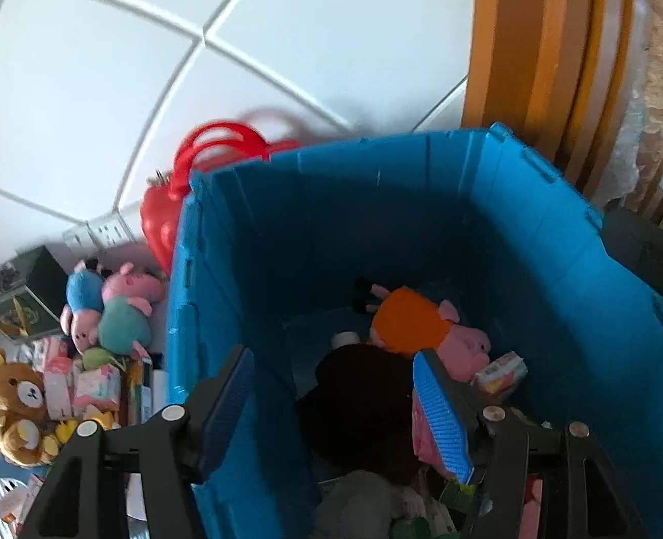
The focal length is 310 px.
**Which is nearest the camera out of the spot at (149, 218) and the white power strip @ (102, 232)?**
spot at (149, 218)

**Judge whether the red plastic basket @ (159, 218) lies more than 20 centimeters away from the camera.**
Yep

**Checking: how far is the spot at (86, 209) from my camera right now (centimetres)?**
47.1

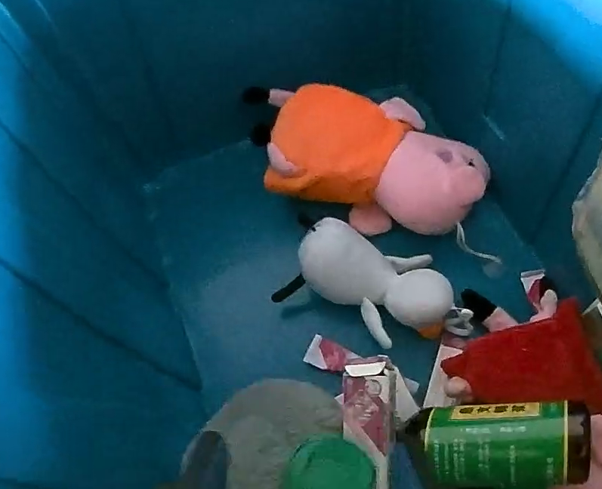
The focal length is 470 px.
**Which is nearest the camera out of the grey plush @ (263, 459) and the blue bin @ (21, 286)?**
blue bin

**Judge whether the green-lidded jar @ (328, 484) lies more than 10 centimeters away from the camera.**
Yep

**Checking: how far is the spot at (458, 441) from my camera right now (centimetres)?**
21.4

